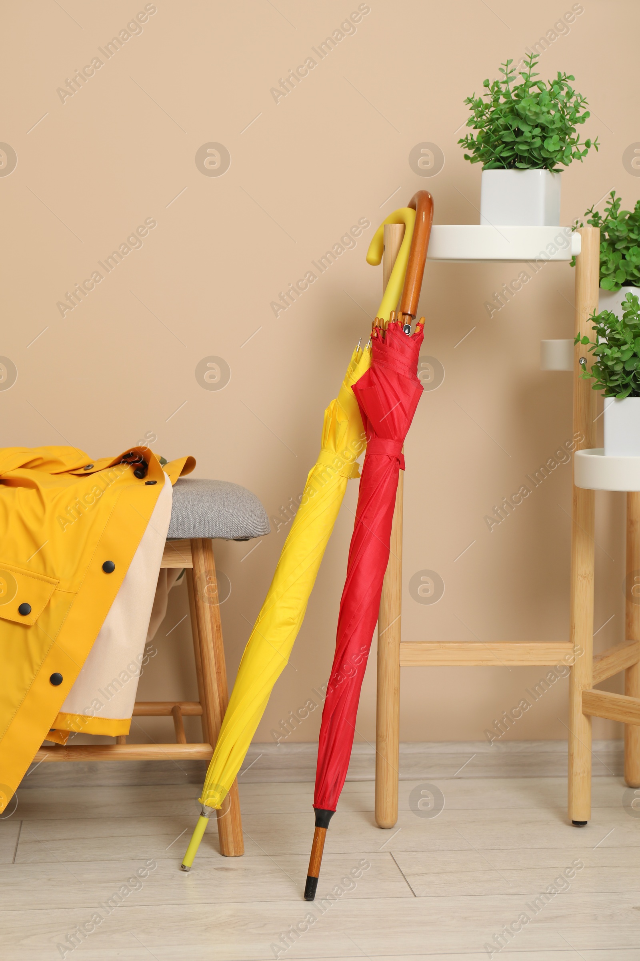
The z-distance from the camera to the white plant pot at [520, 198] is 5.1 feet.
The closed umbrella at [371, 532] sits 5.0 feet from the camera.
In this image, the depth of the spot at pixel [102, 788] is roughly 5.8 feet.
